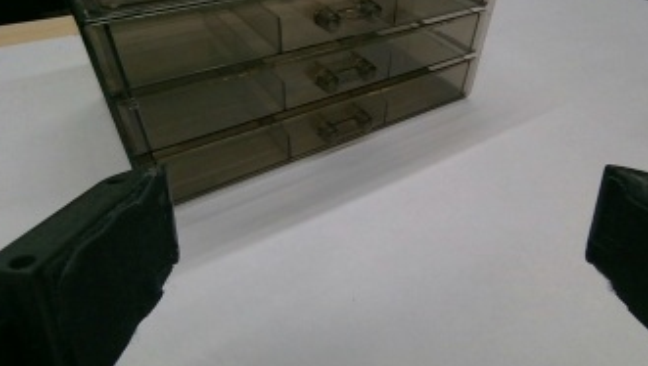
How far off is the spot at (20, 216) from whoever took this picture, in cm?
Roughly 23.0 centimeters

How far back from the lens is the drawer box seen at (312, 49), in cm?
Roughly 21.8 centimeters

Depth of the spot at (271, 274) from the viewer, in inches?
Roughly 8.0 inches

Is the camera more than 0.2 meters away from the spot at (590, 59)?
Yes

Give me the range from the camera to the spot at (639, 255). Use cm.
Roughly 7.3 centimeters

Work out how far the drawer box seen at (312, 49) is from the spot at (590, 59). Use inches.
Roughly 11.7 inches

